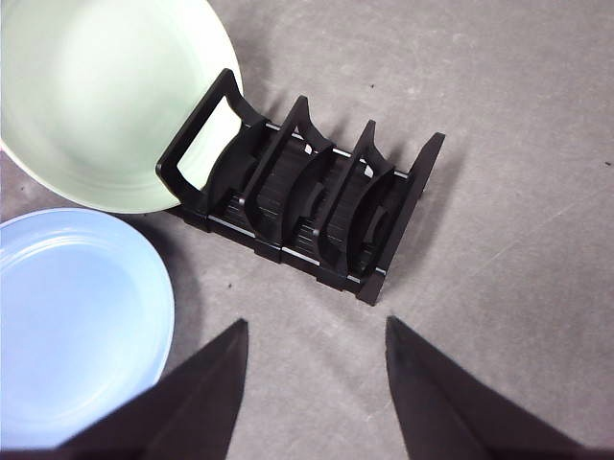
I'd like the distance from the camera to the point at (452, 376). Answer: Approximately 0.086 meters.
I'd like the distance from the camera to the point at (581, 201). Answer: Approximately 0.373 meters.
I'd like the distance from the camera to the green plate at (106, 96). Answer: Approximately 0.337 meters.
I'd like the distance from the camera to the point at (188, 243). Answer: Approximately 0.370 meters.
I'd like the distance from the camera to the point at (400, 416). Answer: Approximately 0.105 meters.
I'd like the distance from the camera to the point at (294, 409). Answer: Approximately 0.314 meters.
